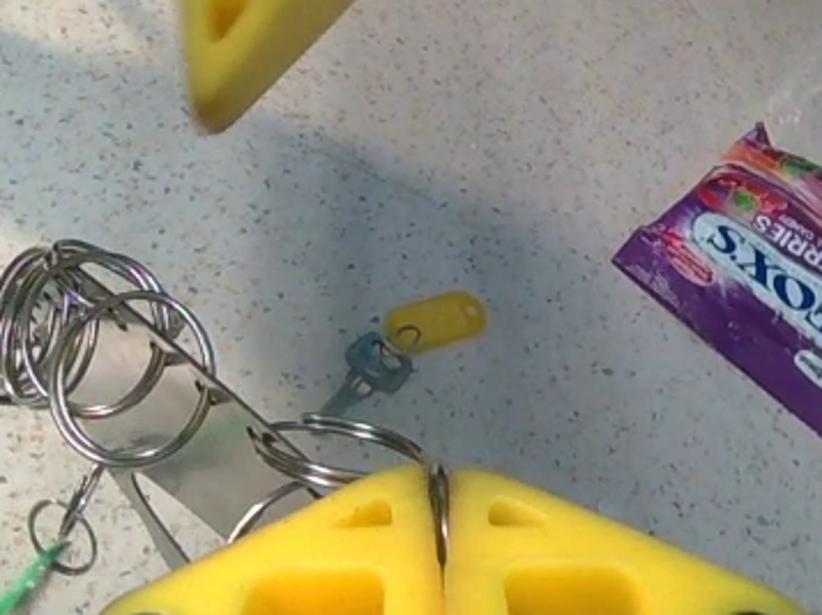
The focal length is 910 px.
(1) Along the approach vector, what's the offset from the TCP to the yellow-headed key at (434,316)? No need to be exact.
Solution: About 0.25 m.
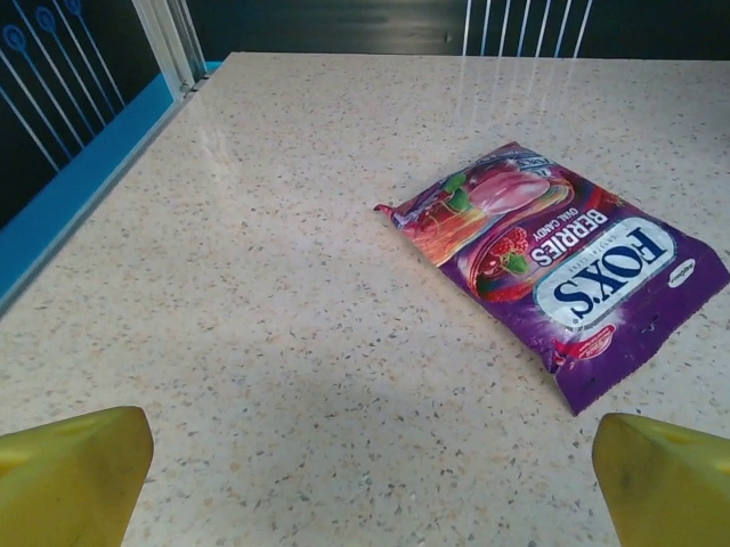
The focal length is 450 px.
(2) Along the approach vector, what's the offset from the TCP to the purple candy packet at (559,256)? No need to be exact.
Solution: About 0.15 m.
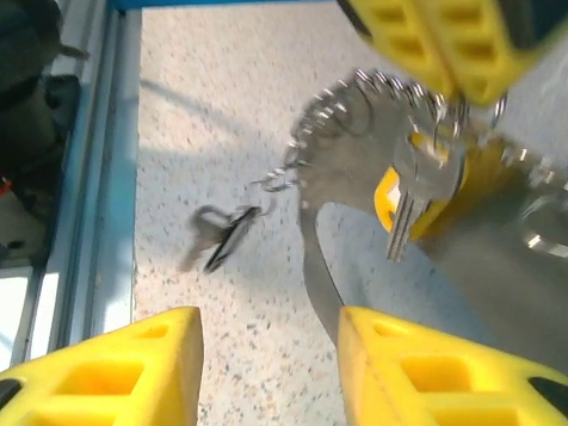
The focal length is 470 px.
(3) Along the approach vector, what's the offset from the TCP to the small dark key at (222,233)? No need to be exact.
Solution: About 0.19 m.
